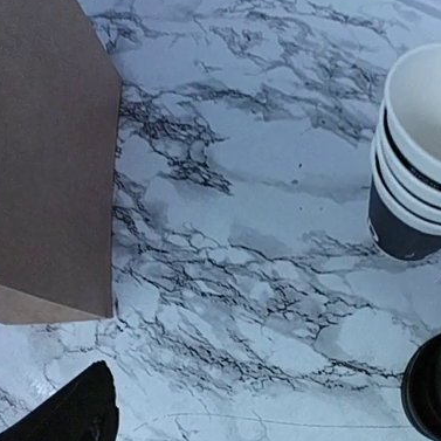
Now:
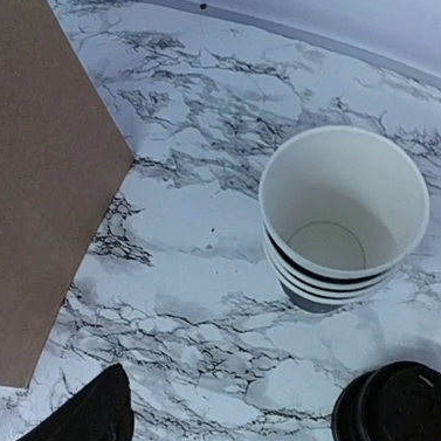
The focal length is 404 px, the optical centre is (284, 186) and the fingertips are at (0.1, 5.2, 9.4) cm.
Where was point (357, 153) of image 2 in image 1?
out of view
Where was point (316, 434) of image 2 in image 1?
[384, 393]
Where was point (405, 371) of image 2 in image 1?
out of view
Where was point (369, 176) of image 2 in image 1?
out of view
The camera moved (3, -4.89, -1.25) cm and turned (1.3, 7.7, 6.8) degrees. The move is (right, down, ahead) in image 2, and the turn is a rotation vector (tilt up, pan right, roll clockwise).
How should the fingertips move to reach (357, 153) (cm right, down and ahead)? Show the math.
In image 1: out of view, so can't triangulate
Depth ≈ 23.8 cm
Right of the camera = (x − centre x) × depth ÷ focal length = (357 − 284) × 23.8 ÷ 404 = 4.3 cm
Down from the camera = (y − centre y) × depth ÷ focal length = (153 − 186) × 23.8 ÷ 404 = -1.9 cm
Offset = (right, down, depth) − fingertips = (4.3, -1.9, 23.8) − (0.1, 5.2, 9.4) = (4.2, -7.1, 14.4) cm
Between the fingers? no
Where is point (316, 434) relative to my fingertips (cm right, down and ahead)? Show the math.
In image 1: (384, 393)
Lens distortion: too large to triangulate
Depth ≈ 28.6 cm
Right of the camera ≈ 2.6 cm
Down from the camera ≈ 20.2 cm
Offset = (right, down, depth) − fingertips = (2.6, 20.2, 28.6) − (0.1, 5.2, 9.4) = (2.5, 15.0, 19.2) cm
Between the fingers? no
